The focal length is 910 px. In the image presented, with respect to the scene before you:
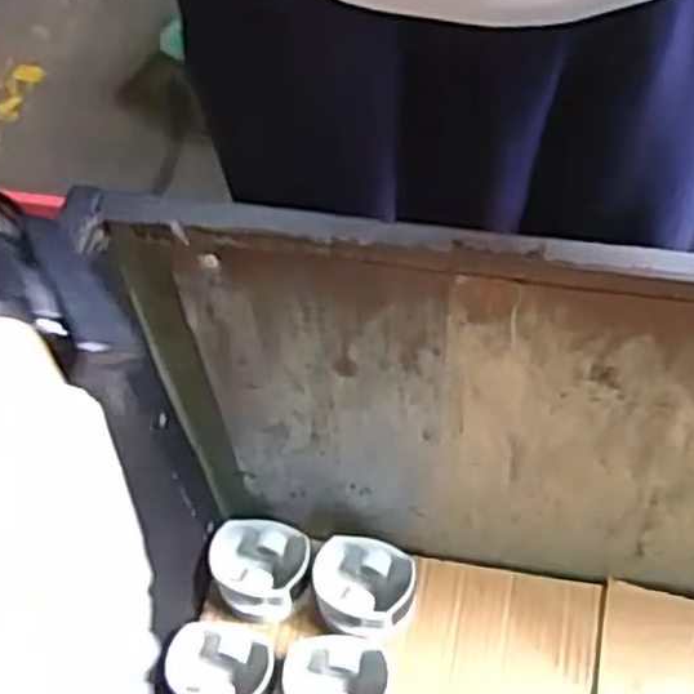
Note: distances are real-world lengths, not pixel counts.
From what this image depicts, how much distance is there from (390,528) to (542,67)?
36.9cm

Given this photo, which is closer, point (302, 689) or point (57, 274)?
point (57, 274)

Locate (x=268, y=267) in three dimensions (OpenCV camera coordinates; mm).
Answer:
(-40, -39, 487)

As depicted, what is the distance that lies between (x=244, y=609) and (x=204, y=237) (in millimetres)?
319

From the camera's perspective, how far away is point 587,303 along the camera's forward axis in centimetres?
45.8

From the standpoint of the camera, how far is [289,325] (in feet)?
1.714

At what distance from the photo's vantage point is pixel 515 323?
478 mm

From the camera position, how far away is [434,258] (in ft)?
1.500

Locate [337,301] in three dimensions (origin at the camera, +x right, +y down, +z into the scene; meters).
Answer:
(-0.005, -0.022, 0.494)

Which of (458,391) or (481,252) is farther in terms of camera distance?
(458,391)

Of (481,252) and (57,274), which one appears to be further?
(481,252)

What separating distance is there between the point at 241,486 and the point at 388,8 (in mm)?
373

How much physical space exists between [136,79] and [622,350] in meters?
1.514

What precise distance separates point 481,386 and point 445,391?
0.023 meters

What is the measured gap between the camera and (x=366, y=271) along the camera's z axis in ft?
1.548

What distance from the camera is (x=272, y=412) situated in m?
0.597

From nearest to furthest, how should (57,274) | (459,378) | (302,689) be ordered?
(57,274) → (459,378) → (302,689)

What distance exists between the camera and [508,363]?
506mm

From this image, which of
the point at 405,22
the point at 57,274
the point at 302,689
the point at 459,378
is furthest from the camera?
the point at 302,689

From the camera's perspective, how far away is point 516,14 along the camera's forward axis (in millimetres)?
429

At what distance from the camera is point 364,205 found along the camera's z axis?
527 mm

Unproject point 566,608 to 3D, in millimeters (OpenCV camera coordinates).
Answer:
(172, 204, 682)

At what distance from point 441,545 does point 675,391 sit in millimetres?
269
